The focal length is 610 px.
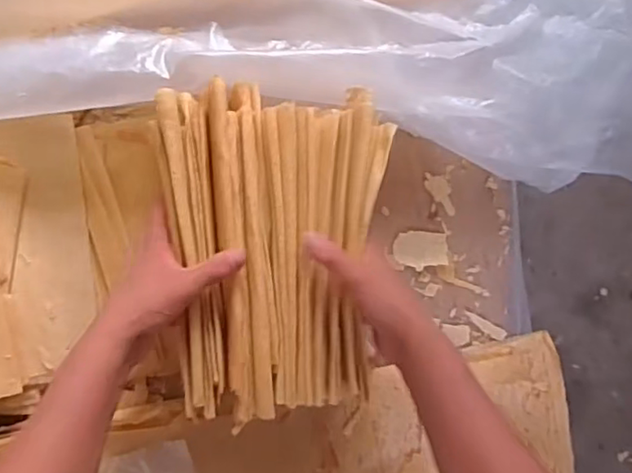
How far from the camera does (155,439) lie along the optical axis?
60.0 cm

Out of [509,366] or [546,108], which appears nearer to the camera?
[546,108]

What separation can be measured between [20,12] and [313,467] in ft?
1.686

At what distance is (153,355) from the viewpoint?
633mm

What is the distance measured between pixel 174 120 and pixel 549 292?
0.938m

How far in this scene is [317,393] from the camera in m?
0.542

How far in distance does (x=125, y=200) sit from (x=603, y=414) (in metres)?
1.066

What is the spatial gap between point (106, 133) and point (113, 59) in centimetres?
10.6

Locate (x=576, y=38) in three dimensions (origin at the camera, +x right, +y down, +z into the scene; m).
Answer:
(0.260, -0.198, 0.608)

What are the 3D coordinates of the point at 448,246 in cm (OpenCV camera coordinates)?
(14.5, 1.1, 66.7)

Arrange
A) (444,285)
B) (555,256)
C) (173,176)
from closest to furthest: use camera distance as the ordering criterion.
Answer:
1. (173,176)
2. (444,285)
3. (555,256)

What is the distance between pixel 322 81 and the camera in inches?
22.31

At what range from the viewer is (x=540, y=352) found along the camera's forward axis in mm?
686

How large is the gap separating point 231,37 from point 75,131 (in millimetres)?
181

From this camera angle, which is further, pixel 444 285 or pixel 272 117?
pixel 444 285

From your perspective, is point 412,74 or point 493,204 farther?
point 493,204

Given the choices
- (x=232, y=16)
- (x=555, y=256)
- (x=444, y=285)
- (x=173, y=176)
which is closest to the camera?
(x=173, y=176)

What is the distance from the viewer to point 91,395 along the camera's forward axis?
0.430 metres

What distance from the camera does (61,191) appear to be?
0.598 metres

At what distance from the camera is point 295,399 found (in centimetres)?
53.0

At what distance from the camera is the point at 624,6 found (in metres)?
0.632

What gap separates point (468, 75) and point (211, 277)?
0.298 metres

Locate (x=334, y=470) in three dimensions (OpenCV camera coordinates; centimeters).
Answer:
(1.9, 24.5, 63.8)
